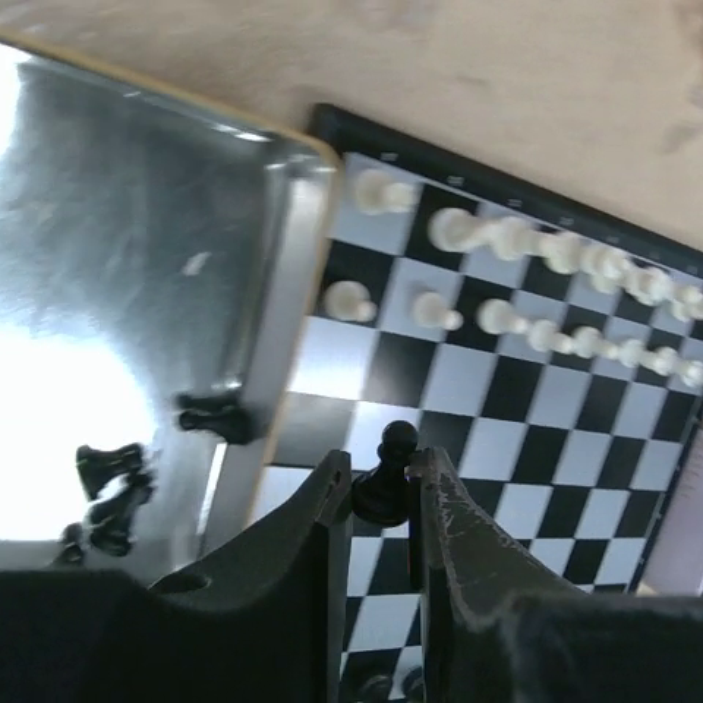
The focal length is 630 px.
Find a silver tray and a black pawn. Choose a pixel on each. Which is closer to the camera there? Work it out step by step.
Silver tray: pixel (85, 235), depth: about 21.4 cm
Black pawn: pixel (378, 489), depth: about 14.0 cm
Comparison: 14.0 < 21.4
Closer to the camera: black pawn
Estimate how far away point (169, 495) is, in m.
0.254
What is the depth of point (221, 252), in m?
0.236
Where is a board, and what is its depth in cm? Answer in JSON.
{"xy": [560, 428], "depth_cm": 33.0}
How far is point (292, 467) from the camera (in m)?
0.263
